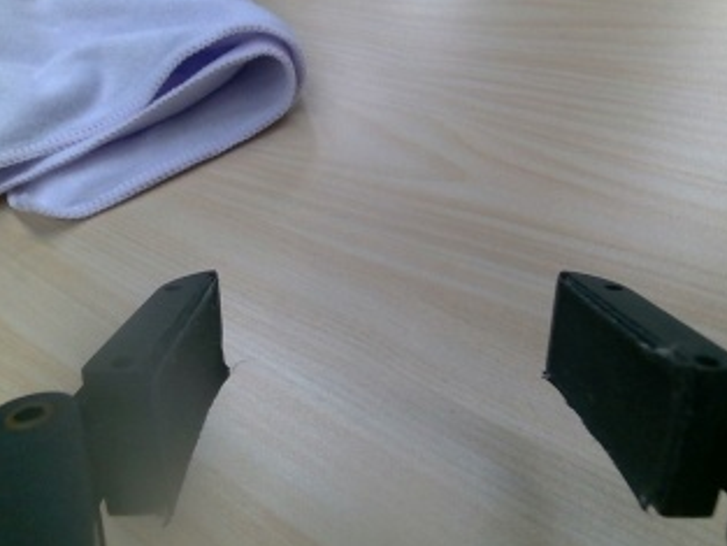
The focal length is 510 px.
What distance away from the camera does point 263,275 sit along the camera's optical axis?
0.584ft

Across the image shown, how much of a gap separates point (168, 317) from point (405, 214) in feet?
0.394

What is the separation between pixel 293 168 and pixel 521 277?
10.2cm

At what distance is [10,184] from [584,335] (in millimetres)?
229

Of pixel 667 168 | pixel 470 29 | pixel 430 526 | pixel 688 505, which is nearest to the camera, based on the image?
pixel 688 505

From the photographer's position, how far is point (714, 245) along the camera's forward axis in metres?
0.165

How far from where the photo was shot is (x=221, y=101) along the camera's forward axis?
0.222 m

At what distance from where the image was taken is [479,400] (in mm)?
143

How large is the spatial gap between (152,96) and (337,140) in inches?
3.19

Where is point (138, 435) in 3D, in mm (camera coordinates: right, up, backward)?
(-30, -22, -67)

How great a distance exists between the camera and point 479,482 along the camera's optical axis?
131 millimetres

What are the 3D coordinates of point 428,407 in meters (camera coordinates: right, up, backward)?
(0.018, -0.038, -0.143)

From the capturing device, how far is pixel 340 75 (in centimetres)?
24.5

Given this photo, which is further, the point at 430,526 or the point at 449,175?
the point at 449,175

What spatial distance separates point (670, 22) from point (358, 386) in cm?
22.8

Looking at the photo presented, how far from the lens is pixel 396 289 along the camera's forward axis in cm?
16.8

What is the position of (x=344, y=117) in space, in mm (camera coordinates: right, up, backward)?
(-9, 70, -226)

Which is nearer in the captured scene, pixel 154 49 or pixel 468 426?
pixel 468 426

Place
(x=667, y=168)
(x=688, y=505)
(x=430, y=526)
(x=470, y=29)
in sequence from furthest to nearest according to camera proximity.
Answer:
1. (x=470, y=29)
2. (x=667, y=168)
3. (x=430, y=526)
4. (x=688, y=505)

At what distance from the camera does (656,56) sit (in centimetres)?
22.6

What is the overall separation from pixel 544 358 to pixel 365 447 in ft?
0.188

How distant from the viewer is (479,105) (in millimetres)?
219

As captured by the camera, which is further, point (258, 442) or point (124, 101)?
point (124, 101)
